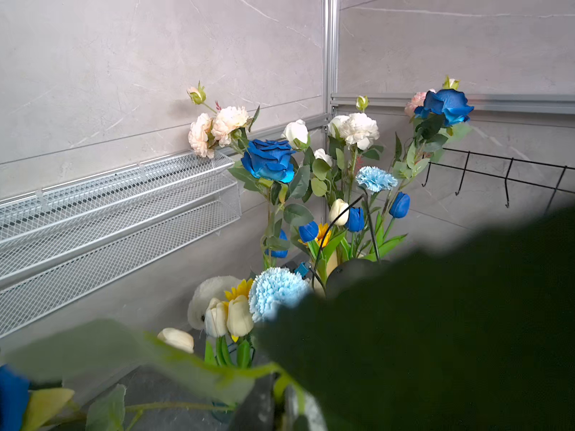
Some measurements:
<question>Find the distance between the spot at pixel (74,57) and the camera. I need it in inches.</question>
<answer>14 in</answer>
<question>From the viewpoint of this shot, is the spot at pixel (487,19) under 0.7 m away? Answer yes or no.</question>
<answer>yes</answer>
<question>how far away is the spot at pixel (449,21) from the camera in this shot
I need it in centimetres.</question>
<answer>50 cm</answer>
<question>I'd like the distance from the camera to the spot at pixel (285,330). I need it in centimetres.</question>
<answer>9 cm</answer>
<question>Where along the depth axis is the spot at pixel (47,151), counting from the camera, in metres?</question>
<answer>0.38 m</answer>
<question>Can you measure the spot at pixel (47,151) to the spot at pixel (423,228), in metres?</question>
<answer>0.86 m</answer>
